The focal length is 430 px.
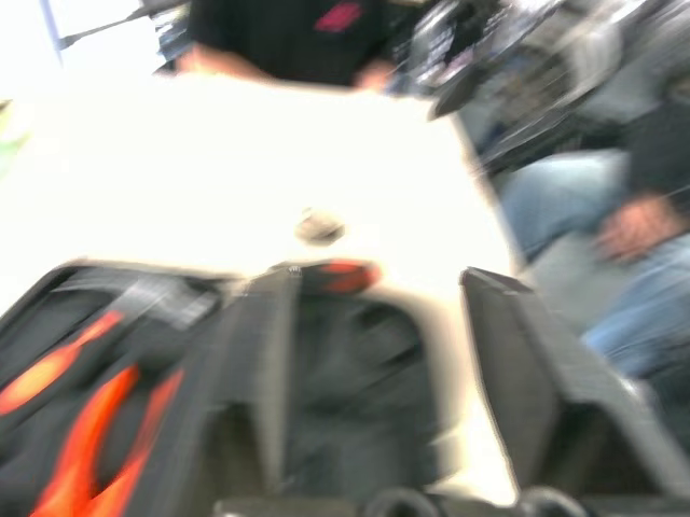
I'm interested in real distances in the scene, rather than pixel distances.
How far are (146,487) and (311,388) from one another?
0.710 ft

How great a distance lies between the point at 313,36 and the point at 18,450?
0.87 meters

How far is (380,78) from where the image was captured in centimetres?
94.0

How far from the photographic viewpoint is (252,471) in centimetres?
7.2

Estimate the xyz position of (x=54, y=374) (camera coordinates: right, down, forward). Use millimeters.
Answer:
(-174, 68, 250)

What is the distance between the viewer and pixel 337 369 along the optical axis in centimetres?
28.3

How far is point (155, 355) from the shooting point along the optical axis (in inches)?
10.86

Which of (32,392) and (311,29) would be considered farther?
(311,29)

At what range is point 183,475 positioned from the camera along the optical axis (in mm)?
62

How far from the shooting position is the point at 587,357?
7.0 centimetres

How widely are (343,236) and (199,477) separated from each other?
369 mm

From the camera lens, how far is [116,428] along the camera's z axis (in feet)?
0.79

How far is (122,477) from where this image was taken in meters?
0.22

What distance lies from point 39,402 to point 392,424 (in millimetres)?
206

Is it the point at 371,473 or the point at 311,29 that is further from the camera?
the point at 311,29

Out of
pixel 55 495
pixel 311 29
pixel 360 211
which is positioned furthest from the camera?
pixel 311 29

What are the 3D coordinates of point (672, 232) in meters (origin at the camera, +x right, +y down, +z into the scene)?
(0.675, -0.058, 0.875)

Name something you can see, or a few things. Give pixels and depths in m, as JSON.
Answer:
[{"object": "seated person", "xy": [605, 217], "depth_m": 0.979}]
